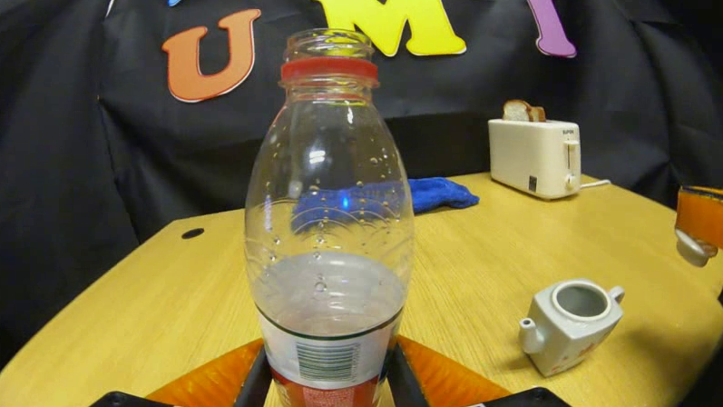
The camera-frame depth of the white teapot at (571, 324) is 122mm.
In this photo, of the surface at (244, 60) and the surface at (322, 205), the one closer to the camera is the surface at (322, 205).
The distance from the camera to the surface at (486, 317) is 213mm.
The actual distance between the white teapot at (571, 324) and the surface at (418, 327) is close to 123mm.
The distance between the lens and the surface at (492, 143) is 562mm.
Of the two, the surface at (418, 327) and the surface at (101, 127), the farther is the surface at (101, 127).
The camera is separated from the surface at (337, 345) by 89mm.
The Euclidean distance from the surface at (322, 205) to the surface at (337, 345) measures 55mm.
